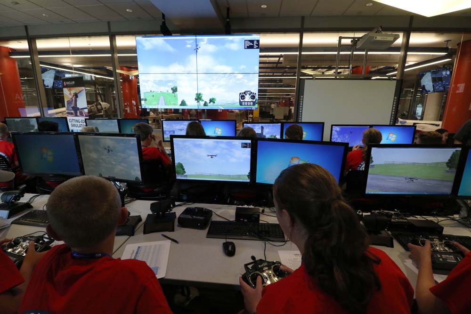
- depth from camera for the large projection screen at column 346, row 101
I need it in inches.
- 169.5 in
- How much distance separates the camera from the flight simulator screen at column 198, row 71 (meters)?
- 4.239 m
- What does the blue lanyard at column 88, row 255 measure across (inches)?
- 0.8 in
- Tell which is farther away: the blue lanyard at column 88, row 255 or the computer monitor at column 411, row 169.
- the computer monitor
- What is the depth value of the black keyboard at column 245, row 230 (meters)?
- 1.471 m
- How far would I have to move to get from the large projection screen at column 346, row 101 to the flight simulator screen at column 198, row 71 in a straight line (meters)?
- 2.532 m
